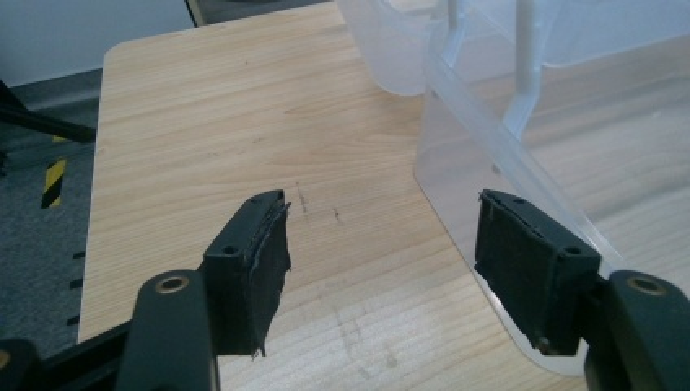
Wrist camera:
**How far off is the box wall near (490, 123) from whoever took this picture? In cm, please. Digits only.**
15.7

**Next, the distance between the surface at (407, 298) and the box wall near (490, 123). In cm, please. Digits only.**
11.4

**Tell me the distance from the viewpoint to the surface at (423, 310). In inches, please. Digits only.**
8.3

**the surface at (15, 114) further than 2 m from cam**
No

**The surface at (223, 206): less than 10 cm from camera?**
No

